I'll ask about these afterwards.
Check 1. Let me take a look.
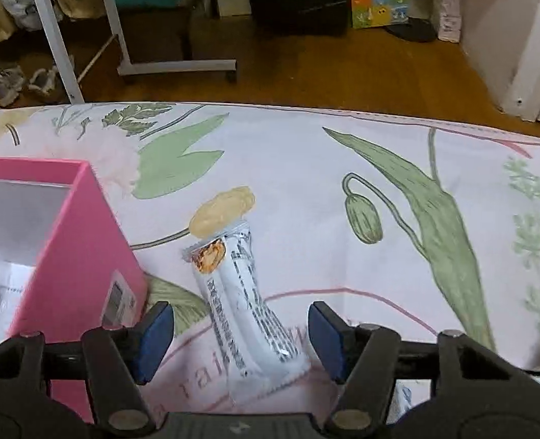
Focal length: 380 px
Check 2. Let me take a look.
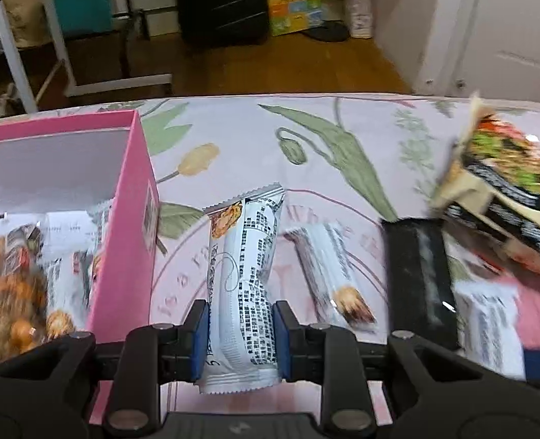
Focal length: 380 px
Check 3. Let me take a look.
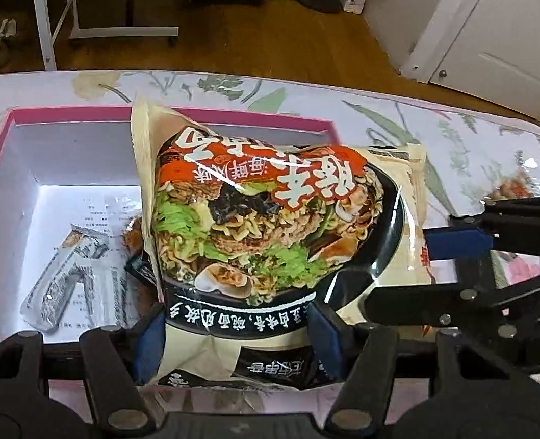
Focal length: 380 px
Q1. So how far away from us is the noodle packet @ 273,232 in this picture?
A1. 16.2 cm.

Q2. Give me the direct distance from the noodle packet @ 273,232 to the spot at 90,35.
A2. 121.8 cm.

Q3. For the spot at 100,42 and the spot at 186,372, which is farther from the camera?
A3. The spot at 100,42.

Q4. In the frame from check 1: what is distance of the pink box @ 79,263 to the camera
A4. 13.5 cm.

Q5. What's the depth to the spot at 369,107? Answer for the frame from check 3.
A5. 53.0 cm.

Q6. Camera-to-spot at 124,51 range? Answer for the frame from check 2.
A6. 118.1 cm.

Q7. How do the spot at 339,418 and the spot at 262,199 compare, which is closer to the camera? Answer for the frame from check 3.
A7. The spot at 339,418.

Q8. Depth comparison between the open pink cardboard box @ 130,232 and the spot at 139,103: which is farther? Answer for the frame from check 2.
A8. The spot at 139,103.

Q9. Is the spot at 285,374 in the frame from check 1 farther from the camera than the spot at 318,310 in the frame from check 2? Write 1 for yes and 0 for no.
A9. 0

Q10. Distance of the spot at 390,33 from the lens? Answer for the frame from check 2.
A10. 138.2 cm.

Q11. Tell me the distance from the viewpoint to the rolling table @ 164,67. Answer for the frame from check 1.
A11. 108.8 cm.

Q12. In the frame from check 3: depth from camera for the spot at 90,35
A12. 104.2 cm.

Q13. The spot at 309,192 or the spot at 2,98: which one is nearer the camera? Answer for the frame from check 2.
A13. The spot at 309,192.

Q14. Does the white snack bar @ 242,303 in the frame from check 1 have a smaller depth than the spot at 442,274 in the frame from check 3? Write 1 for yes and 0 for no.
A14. 1

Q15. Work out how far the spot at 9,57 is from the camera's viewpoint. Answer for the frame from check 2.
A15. 70.0 cm.

